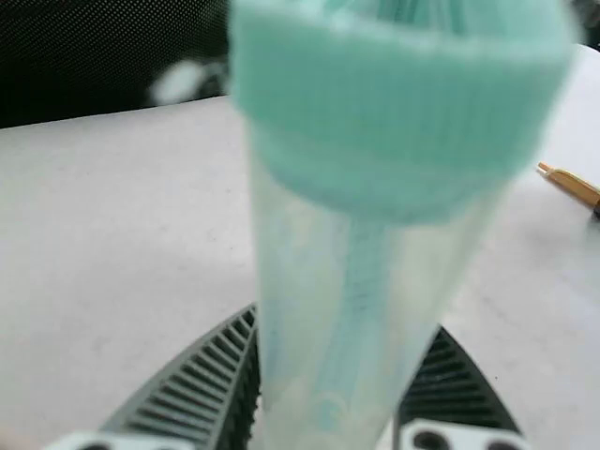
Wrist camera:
the point at (154, 192) distance to camera - 0.338 m
the point at (144, 214) distance to camera - 0.321 m
the point at (580, 416) distance to camera - 0.221 m
the point at (167, 253) distance to camera - 0.295 m
the point at (226, 343) distance to camera - 0.106 m
the point at (151, 241) distance to camera - 0.303 m
the point at (125, 305) depth (from camera) - 0.266 m
